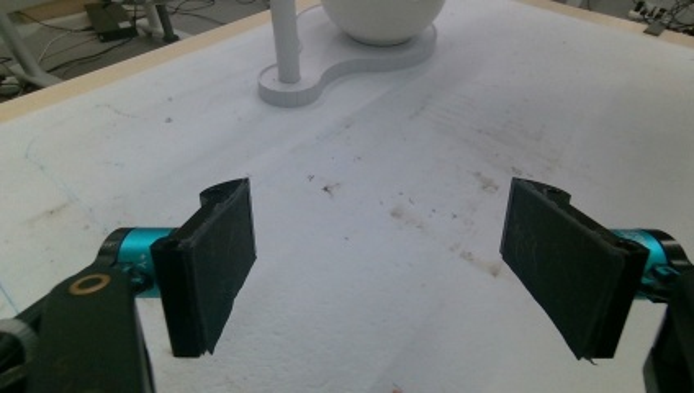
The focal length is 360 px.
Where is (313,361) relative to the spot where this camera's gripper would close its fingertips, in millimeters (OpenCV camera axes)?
(-26, 72, 55)

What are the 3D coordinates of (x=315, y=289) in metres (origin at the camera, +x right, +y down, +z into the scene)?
(-0.017, 0.051, 0.193)

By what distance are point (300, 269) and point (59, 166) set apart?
196 mm

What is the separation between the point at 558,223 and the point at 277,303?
0.472ft

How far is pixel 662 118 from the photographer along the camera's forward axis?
0.33 metres

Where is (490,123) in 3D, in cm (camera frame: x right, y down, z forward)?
(12.8, -6.3, 31.2)

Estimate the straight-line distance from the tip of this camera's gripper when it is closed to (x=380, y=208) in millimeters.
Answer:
125

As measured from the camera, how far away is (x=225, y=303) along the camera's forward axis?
0.276 feet

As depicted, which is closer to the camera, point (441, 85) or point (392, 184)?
point (392, 184)

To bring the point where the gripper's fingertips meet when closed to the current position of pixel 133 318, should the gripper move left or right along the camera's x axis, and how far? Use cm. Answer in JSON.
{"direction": "left", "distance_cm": 4.5}

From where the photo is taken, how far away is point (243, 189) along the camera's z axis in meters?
0.10

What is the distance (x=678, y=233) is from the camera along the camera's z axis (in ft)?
0.77

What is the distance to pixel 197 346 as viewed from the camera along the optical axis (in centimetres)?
7.3

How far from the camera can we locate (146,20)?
1.82 m

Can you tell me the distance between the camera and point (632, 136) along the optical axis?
12.18 inches

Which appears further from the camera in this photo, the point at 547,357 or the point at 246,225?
the point at 547,357

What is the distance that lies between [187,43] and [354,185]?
32.1cm

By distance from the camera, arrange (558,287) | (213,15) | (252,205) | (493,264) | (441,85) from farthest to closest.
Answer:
(213,15), (441,85), (252,205), (493,264), (558,287)

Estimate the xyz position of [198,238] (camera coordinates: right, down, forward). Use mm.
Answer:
(-30, 9, 72)

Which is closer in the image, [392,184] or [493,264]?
[493,264]

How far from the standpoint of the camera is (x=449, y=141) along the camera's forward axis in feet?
0.95

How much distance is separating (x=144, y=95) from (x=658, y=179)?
1.424 feet

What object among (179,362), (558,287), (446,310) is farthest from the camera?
(446,310)

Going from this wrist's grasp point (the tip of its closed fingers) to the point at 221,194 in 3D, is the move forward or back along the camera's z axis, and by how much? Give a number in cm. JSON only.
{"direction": "back", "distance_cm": 2.0}

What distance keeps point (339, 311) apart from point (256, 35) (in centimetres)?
36.0

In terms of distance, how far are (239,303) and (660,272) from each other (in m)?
0.17

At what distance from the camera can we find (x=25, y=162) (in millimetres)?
252
